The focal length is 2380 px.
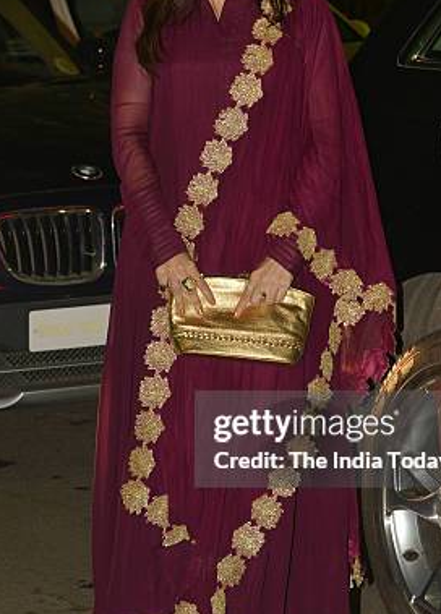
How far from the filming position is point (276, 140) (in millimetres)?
4967

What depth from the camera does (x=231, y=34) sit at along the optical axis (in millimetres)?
4950

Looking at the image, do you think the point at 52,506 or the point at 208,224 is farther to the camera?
the point at 52,506

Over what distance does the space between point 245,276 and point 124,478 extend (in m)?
0.52

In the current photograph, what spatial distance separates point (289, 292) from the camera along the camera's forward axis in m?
4.98

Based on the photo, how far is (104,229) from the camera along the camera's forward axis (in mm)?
7271

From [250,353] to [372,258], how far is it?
351 mm

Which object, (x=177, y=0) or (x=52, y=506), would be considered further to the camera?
(x=52, y=506)

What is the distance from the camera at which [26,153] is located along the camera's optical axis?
24.4 feet

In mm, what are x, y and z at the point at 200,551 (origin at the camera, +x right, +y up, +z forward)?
(-43, -522, 5075)

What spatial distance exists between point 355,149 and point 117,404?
0.75 metres

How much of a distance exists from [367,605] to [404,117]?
1.31m

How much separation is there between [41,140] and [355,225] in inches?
106

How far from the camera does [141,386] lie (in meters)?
5.06

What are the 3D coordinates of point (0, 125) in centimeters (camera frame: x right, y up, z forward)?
(-71, 59, 772)

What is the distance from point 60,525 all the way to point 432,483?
5.66ft

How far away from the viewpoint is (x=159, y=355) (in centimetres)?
503

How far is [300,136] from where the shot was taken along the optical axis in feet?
16.4

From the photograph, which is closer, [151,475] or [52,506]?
[151,475]

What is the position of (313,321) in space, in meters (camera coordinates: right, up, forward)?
(0.20, -0.03, 5.09)

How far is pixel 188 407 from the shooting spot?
16.6 feet
